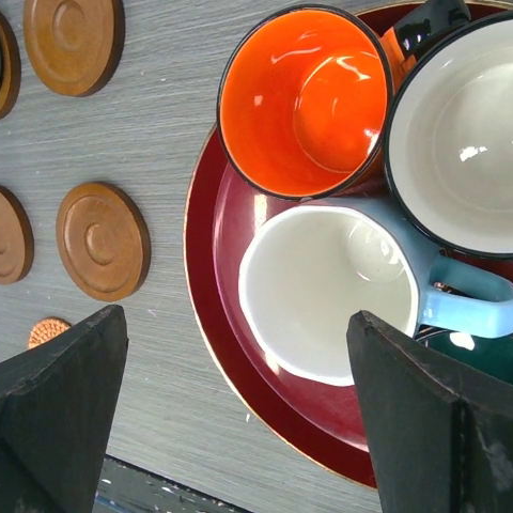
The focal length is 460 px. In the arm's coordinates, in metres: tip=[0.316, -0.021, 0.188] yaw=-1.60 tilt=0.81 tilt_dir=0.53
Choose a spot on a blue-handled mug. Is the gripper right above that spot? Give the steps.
Blue-handled mug: at (340, 259)
Where the gripper would land: (365, 244)
Error right in the image ≈ -0.008 m
Error up in the image ≈ -0.005 m
Image right, in the arm's axes = (cos(yaw), sin(yaw)) = (cos(-1.60), sin(-1.60)) = (-0.029, -1.000)
Image up, in the arm's axes = (-sin(yaw), cos(yaw)) = (1.000, -0.029)
Move = error right × image right + error up × image up = -0.008 × (-0.029, -1.000) + (-0.005) × (1.000, -0.029) = (-0.005, 0.008) m
Target = tip + move = (0.316, -0.021) + (-0.005, 0.008) = (0.311, -0.013) m
Length of the move = √((-0.005)² + 0.008²) = 0.009 m
Lined up (within 0.02 m)? 0.009 < 0.02, so yes
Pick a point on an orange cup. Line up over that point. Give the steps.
Orange cup: at (312, 75)
Where the gripper would land: (365, 244)
Error right in the image ≈ -0.037 m
Error up in the image ≈ 0.103 m
Image right, in the arm's axes = (cos(yaw), sin(yaw)) = (cos(-1.60), sin(-1.60)) = (-0.029, -1.000)
Image up, in the arm's axes = (-sin(yaw), cos(yaw)) = (1.000, -0.029)
Move = error right × image right + error up × image up = -0.037 × (-0.029, -1.000) + 0.103 × (1.000, -0.029) = (0.104, 0.034) m
Target = tip + move = (0.316, -0.021) + (0.104, 0.034) = (0.420, 0.013) m
Length of the move = √(0.104² + 0.034²) = 0.109 m
Already lined up (within 0.02 m)? 0.109 ≥ 0.02, so no
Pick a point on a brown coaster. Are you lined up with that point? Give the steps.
Brown coaster: at (102, 229)
Where the gripper would land: (365, 244)
Error right in the image ≈ -0.241 m
Error up in the image ≈ -0.008 m, ignoring height (the point only appears above the landing spot because of the viewpoint)
Image right, in the arm's axes = (cos(yaw), sin(yaw)) = (cos(-1.60), sin(-1.60)) = (-0.029, -1.000)
Image up, in the arm's axes = (-sin(yaw), cos(yaw)) = (1.000, -0.029)
Move = error right × image right + error up × image up = -0.241 × (-0.029, -1.000) + (-0.008) × (1.000, -0.029) = (-0.001, 0.241) m
Target = tip + move = (0.316, -0.021) + (-0.001, 0.241) = (0.315, 0.220) m
Length of the move = √((-0.001)² + 0.241²) = 0.241 m
Lined up (within 0.02 m)? 0.241 ≥ 0.02, so no
